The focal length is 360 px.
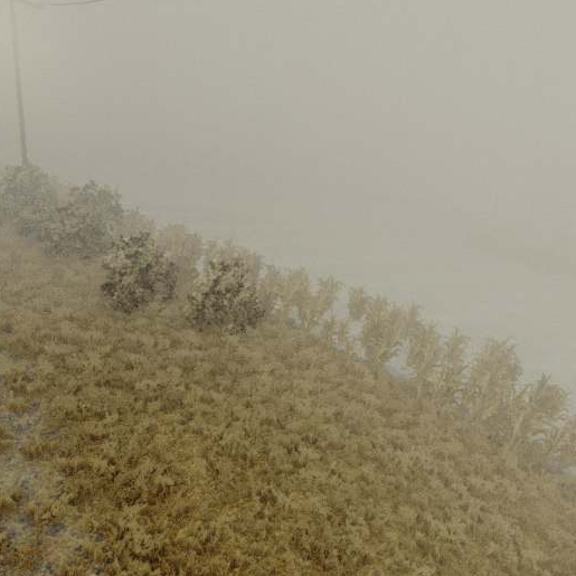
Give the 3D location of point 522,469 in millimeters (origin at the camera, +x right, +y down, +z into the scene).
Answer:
(6279, 4885, 9566)

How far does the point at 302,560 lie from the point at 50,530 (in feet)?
14.6

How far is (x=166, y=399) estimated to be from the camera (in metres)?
9.23

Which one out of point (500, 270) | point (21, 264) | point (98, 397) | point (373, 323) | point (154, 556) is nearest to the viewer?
point (154, 556)

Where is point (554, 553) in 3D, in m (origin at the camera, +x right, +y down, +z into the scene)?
(5.60, 5.61, 7.44)

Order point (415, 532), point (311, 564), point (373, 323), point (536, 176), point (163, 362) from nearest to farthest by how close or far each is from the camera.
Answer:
point (311, 564), point (415, 532), point (163, 362), point (373, 323), point (536, 176)

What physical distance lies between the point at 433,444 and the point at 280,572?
5287 mm

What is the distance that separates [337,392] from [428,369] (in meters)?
3.20

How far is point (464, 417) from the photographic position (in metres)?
11.5

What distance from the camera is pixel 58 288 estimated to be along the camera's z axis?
46.8ft

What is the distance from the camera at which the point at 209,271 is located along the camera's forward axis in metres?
12.9

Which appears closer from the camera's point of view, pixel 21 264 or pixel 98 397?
pixel 98 397

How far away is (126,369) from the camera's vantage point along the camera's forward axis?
35.2 ft

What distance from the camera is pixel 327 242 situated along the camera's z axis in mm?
33535

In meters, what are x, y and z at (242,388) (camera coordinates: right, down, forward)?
(-1.40, 3.07, 10.60)

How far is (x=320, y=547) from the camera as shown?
643 cm

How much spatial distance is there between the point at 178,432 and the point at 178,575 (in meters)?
3.44

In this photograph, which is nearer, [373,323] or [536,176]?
[373,323]

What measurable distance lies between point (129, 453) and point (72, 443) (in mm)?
1220

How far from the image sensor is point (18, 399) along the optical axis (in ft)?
26.5
